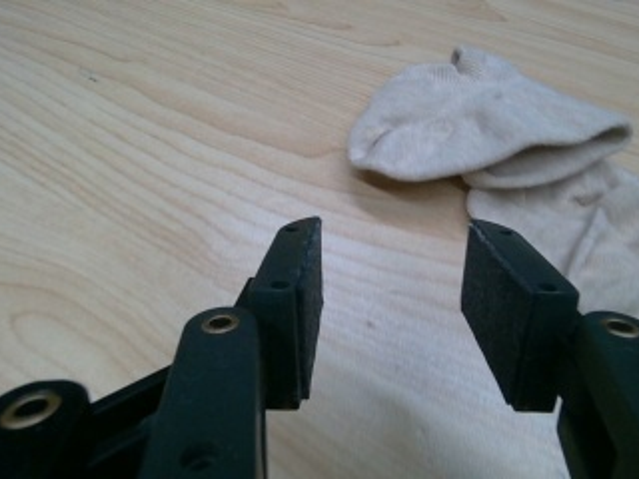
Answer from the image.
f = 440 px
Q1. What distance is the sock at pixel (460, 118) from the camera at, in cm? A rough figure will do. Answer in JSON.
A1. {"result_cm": 18}

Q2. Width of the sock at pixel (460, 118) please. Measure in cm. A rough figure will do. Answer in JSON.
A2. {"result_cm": 11}

